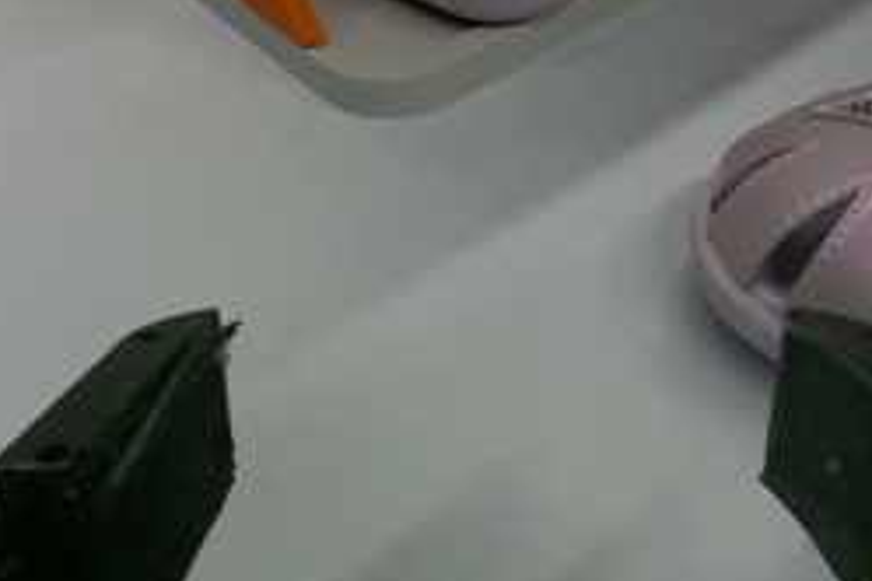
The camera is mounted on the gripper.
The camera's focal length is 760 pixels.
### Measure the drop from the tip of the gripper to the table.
I'd estimate 3.6 centimetres.

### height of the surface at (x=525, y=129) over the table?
It's 0.0 centimetres up.

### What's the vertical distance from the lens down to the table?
The camera is at 12.7 centimetres.

